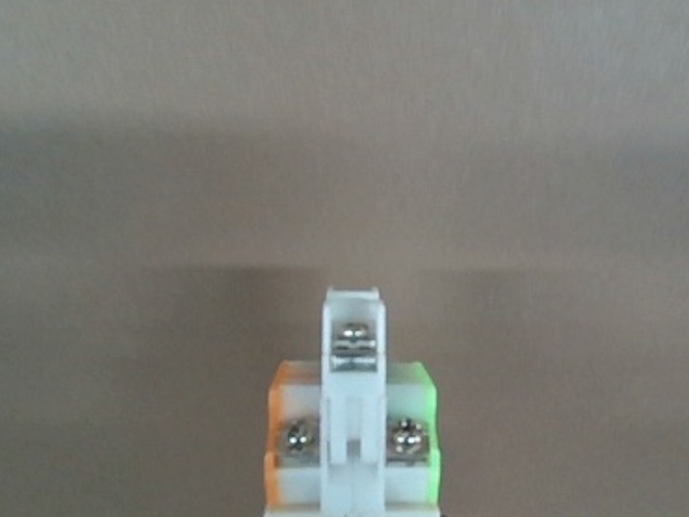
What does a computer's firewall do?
A firewall monitors network traffic and blocks connections that its rules don't allow.

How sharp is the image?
The image is rather soft and grainy, with little fine detail.

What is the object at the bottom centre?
A white part with metal screws

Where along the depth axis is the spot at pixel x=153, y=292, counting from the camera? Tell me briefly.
Its depth is about 19.2 cm.

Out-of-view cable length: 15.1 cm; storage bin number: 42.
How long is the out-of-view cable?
The out-of-view cable is 15.1 cm long.

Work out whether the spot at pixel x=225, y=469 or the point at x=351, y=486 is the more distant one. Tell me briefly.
It's the spot at pixel x=225, y=469.

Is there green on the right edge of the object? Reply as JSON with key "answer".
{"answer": "yes"}

